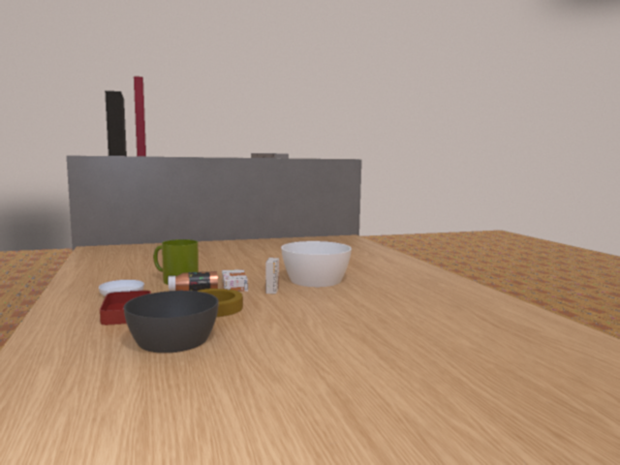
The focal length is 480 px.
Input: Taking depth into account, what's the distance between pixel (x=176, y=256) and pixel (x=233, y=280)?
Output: 14.3 cm
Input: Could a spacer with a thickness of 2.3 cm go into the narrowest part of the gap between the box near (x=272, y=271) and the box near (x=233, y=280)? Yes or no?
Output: yes
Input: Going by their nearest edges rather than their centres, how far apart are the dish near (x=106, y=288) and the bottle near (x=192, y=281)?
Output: 5.0 cm
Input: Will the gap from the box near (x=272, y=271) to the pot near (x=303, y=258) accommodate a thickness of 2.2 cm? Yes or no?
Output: yes
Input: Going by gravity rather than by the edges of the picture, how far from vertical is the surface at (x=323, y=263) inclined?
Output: 11 degrees
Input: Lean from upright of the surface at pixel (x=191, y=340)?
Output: 23 degrees
